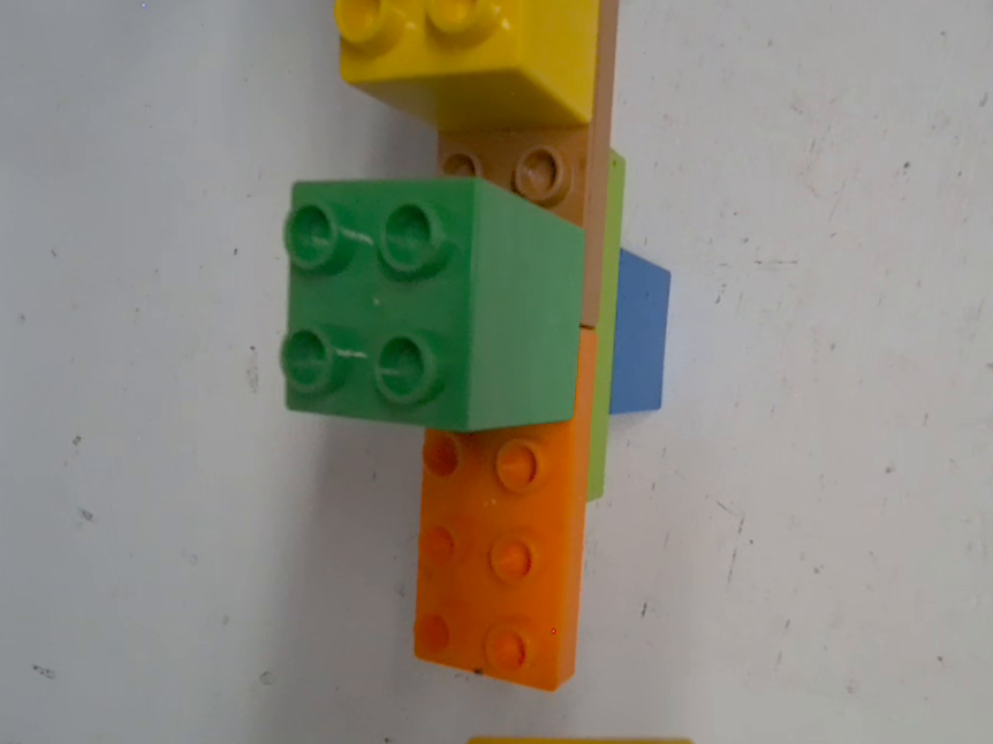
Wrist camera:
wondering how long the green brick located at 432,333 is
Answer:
0.043 m.
